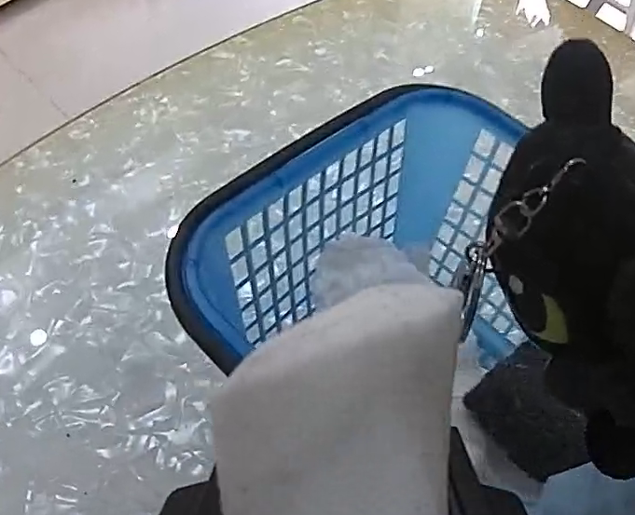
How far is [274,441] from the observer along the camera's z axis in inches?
3.42

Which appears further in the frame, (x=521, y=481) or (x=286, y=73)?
(x=286, y=73)

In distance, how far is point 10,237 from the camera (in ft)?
1.156

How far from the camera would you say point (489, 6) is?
1.852 feet

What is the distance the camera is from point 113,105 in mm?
431

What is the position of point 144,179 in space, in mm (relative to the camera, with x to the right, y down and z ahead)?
(-121, -56, 388)

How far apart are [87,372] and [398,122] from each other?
21.6cm

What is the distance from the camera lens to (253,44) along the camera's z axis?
0.488 meters

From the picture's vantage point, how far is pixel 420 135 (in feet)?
0.889

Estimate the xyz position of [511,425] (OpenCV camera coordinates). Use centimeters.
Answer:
(8.5, 7.3, 23.4)

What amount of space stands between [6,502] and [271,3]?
4.313 ft

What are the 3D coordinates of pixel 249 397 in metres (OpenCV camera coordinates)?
(-0.011, 0.022, 0.088)

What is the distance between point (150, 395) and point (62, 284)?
0.098m

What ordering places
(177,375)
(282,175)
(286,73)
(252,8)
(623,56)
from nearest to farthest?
(282,175) < (177,375) < (286,73) < (623,56) < (252,8)

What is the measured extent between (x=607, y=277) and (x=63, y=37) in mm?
1364

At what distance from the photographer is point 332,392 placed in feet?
0.285

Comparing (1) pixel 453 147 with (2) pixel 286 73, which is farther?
(2) pixel 286 73

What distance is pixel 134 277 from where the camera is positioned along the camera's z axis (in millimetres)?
341

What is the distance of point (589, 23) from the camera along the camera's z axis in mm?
573

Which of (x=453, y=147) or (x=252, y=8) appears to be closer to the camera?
(x=453, y=147)

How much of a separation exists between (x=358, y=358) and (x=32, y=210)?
352mm

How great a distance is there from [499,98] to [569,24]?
0.664 feet

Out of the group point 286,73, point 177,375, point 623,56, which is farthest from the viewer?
point 623,56
